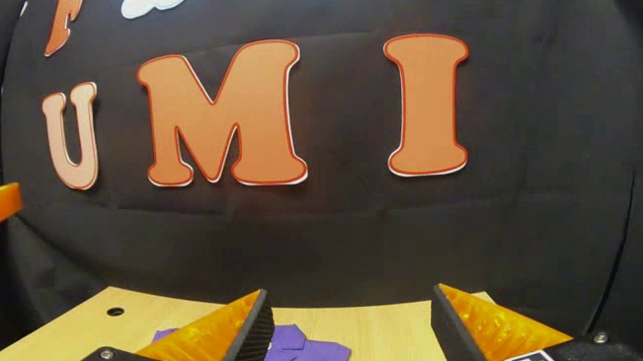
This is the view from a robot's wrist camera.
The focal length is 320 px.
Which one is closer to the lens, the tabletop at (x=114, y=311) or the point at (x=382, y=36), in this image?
The point at (x=382, y=36).

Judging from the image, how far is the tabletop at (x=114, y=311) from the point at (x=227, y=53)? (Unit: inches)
31.3 in.

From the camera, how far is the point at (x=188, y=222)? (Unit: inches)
26.4 in.

